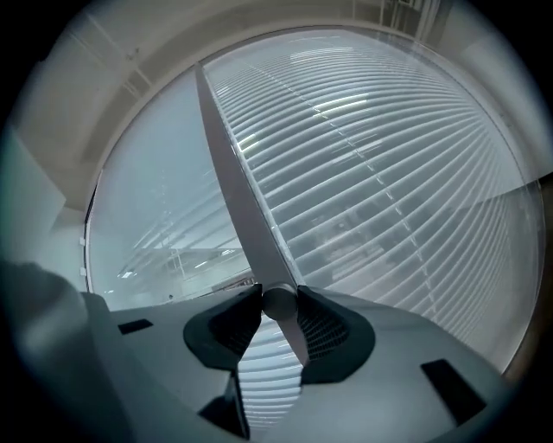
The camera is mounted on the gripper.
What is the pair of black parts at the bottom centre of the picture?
They are the jaws of your gripper.
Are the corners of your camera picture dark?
Yes, they are dark.
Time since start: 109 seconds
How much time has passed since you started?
109 seconds have passed since the start.
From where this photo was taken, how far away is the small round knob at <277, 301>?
Its depth is about 4.0 inches.
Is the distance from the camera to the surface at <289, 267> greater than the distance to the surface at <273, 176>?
Nope.
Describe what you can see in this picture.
A fisheye view shows a gripper with dark jaws around a small round grey piece, in front of a pale scene with a long grey bar and many whitish slat-like stripes.
